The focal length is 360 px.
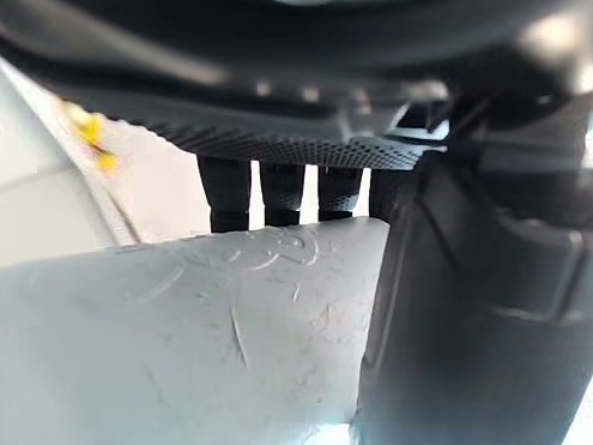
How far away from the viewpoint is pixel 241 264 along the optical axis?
10.2cm

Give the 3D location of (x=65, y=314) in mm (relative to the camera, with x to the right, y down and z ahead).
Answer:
(-52, 21, 88)

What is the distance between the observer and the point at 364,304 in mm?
104

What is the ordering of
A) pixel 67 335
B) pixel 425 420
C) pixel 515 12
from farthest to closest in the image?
1. pixel 67 335
2. pixel 425 420
3. pixel 515 12

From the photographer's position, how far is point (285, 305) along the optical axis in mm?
98

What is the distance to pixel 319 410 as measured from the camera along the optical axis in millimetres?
91

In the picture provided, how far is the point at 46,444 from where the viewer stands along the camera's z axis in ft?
0.25

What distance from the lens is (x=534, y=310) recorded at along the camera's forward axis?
0.166 ft

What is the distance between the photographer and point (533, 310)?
5.1 cm

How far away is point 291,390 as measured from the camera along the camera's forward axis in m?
0.09

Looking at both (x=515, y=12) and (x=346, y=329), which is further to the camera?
(x=346, y=329)

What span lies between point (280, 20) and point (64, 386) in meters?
0.08

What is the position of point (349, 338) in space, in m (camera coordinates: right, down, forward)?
(0.015, 0.032, 0.098)

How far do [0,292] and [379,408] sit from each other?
3.54 inches

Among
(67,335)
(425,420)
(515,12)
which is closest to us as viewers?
(515,12)

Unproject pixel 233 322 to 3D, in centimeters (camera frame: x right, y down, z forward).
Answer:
(-1.6, 2.5, 9.2)

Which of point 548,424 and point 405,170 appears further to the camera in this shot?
point 405,170

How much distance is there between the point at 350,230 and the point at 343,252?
12 mm

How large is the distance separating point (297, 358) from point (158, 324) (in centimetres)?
3.4

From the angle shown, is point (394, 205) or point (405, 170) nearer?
point (394, 205)

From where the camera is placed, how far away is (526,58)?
0.156ft

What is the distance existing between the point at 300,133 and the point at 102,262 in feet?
0.22
